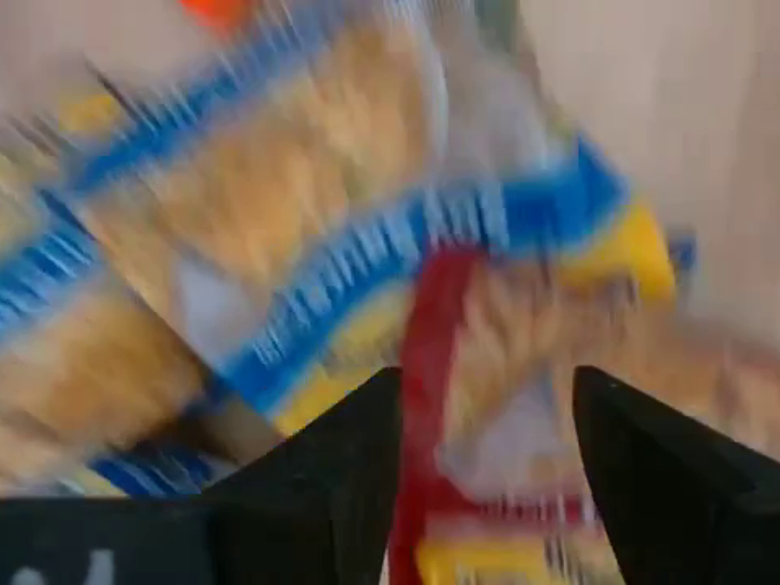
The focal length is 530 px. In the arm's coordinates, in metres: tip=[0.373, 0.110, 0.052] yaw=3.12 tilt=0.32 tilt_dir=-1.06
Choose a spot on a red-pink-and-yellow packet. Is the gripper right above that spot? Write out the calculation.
Red-pink-and-yellow packet: at (533, 405)
Where the gripper would land: (501, 362)
Gap right in the picture ≈ 0.008 m
Gap up in the picture ≈ -0.010 m
Picture right, in the arm's axes = (cos(yaw), sin(yaw)) = (cos(3.12), sin(3.12)) = (-1.000, 0.022)
Picture up, in the arm's axes = (-sin(yaw), cos(yaw)) = (-0.022, -1.000)
Move = gap right × picture right + gap up × picture up = 0.008 × (-1.000, 0.022) + (-0.010) × (-0.022, -1.000) = (-0.008, 0.010) m
New position = tip + move = (0.373, 0.110) + (-0.008, 0.010) = (0.365, 0.120) m
Length of the move = √((-0.008)² + 0.010²) = 0.013 m
Lined up (within 0.02 m)? 0.013 < 0.02, so yes
